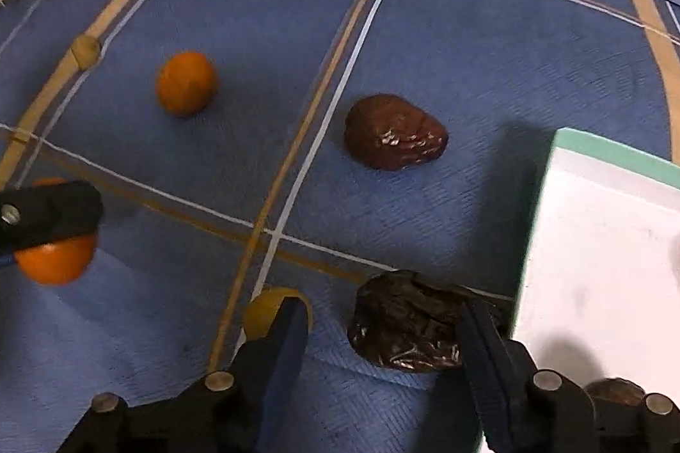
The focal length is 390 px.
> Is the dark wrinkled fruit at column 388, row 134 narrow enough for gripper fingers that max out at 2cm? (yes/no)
No
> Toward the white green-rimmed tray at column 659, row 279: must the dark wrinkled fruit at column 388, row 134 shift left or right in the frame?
Right
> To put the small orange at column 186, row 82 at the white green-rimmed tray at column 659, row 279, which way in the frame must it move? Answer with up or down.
Down
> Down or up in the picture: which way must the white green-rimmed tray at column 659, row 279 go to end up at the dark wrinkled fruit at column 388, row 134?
Up
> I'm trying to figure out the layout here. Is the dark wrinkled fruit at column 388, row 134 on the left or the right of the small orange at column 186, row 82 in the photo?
Right
